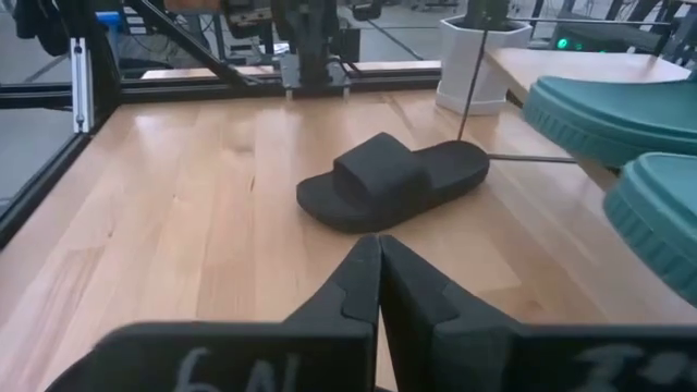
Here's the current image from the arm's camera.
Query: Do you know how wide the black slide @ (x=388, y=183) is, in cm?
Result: 10
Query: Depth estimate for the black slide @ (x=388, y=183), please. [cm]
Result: 36
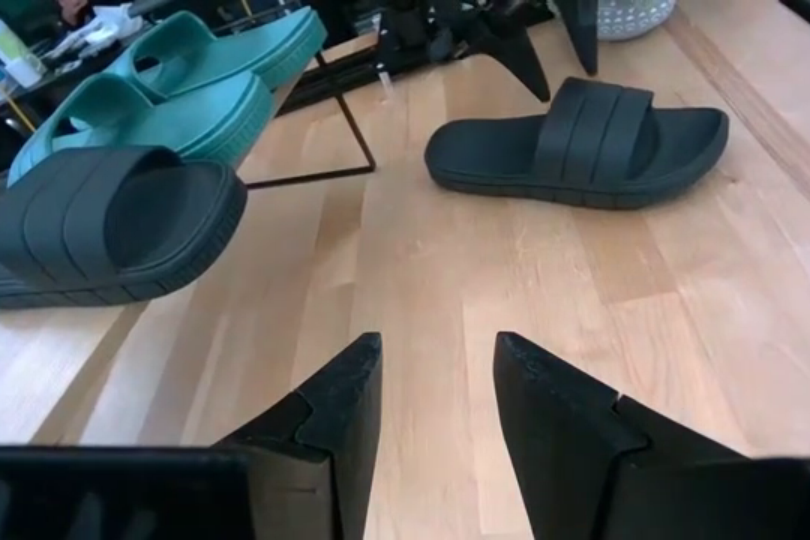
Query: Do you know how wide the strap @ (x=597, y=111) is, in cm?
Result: 6
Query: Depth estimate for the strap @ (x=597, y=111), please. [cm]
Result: 36
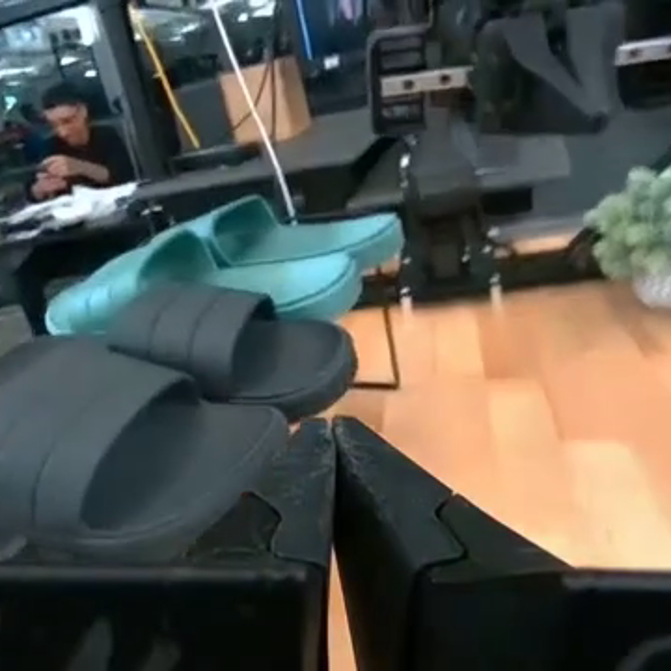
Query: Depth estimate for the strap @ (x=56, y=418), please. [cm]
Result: 24
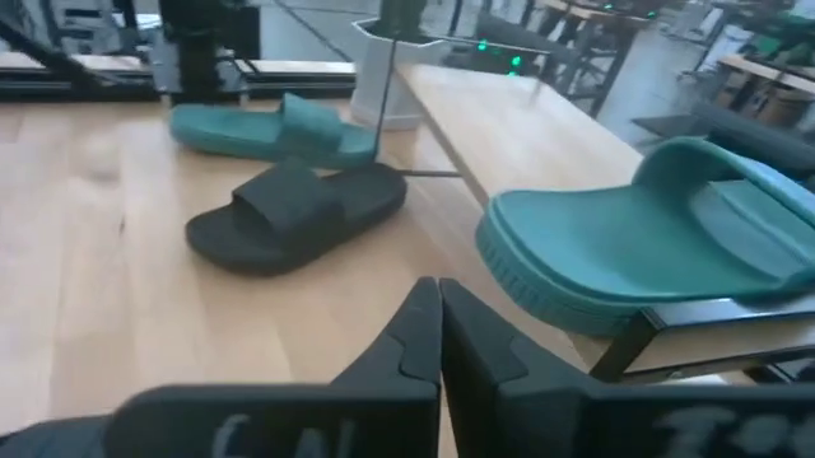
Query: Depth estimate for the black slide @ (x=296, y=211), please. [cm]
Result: 37
